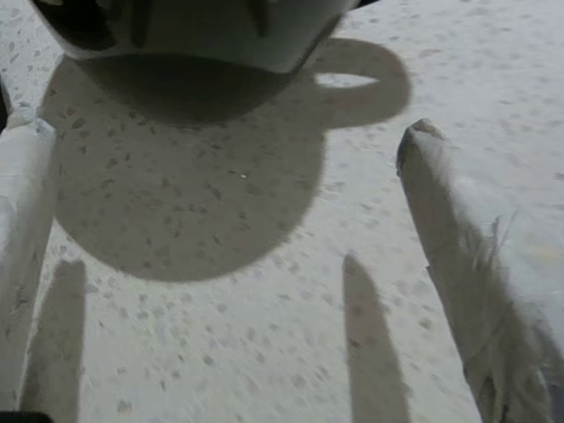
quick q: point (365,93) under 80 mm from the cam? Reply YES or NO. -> NO
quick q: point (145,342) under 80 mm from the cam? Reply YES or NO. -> NO
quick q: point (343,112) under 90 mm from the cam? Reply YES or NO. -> NO
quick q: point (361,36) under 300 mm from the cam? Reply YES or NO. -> YES
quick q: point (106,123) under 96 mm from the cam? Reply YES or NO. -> NO
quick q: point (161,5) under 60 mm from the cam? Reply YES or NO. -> NO
